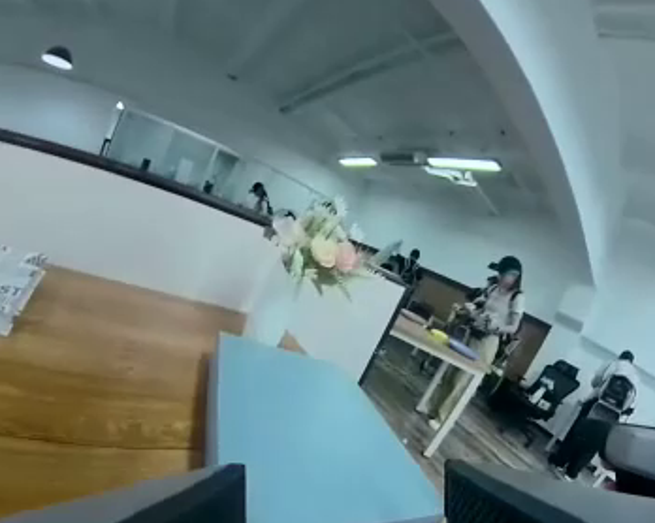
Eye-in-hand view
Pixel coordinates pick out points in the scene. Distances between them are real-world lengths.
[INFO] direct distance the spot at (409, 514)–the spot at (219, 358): 0.286 m.
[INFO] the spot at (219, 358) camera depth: 0.340 m.
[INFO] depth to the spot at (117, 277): 0.564 m.
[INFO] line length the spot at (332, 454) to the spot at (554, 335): 4.292 m.
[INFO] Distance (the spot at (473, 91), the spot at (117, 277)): 3.815 m.
